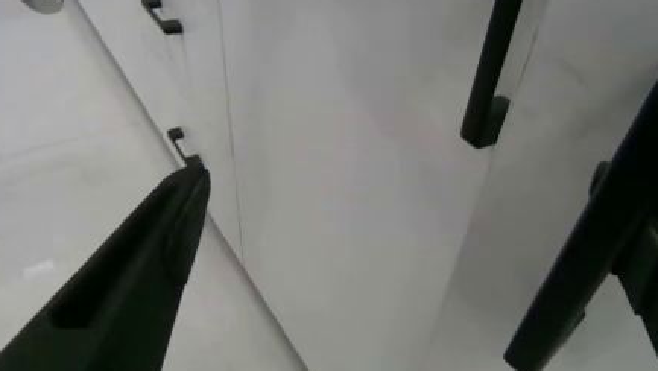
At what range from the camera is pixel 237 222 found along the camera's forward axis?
67.9 centimetres

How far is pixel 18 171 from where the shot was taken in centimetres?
105.7

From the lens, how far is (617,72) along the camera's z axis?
15.4 centimetres

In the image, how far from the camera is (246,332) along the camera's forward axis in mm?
791

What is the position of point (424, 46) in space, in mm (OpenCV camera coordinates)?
(46, -68, 239)

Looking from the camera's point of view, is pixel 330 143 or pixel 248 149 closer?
pixel 330 143

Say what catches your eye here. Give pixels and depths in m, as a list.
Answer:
- upright black door handle (505, 31): 0.172 m

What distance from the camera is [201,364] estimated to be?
746 mm

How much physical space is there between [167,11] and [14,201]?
1.839ft

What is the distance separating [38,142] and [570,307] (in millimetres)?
1228

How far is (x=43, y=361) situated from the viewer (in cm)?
7.7

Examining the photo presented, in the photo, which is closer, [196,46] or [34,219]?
[196,46]

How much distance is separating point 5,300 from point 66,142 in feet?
1.39

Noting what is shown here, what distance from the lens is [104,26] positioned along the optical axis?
3.870ft

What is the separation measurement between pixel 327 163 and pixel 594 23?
23.9 cm

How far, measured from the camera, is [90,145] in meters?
1.13

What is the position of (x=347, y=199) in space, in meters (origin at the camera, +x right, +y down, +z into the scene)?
(0.013, 0.011, 0.365)
